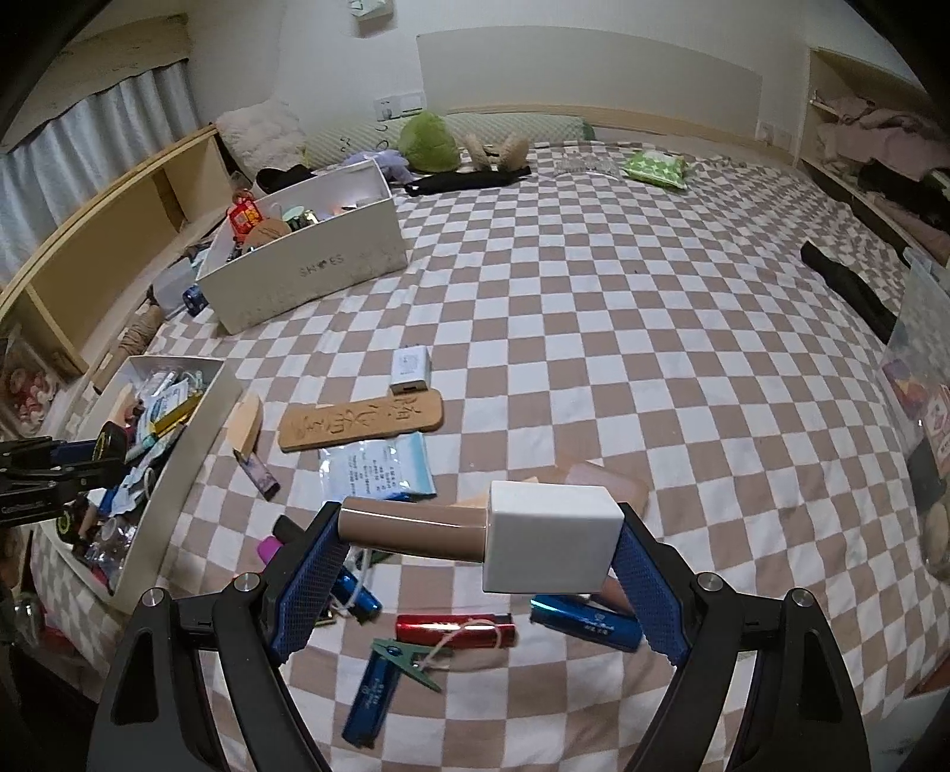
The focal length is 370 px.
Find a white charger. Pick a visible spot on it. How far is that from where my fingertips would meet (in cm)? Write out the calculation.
Where the fingertips would meet: pixel (481, 510), depth ≈ 12.9 cm
White charger: pixel (412, 370), depth ≈ 33.8 cm
Forward = object depth − fingertip depth = 33.8 − 12.9 = 20.9 cm
Right of the fingertips ≈ -6.3 cm
Down from the fingertips ≈ -7.2 cm
Total distance = √(forward² + right² + down²) = √(20.9² + (-6.3)² + (-7.2)²) = 23.0 cm
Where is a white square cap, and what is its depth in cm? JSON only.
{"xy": [552, 538], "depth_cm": 9.2}
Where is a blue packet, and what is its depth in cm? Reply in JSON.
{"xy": [381, 465], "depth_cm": 29.0}
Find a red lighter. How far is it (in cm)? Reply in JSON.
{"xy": [451, 625], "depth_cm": 21.2}
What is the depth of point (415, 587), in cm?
23.9
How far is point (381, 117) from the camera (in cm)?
90.1
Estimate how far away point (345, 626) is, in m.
0.22
